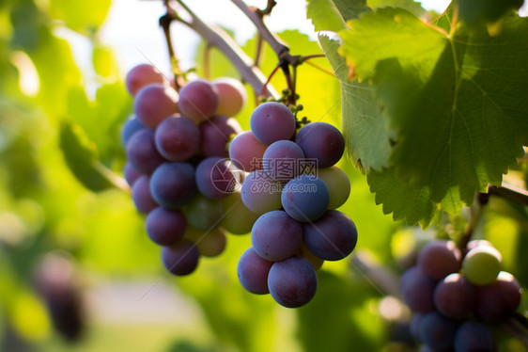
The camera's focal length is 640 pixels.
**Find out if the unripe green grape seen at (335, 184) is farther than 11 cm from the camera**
Yes.

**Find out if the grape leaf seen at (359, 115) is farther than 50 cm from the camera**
No.

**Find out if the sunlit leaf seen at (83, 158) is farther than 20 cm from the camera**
Yes.

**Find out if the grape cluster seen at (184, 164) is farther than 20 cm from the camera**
Yes.

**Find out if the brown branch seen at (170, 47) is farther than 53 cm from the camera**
No.

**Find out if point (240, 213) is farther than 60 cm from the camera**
No.

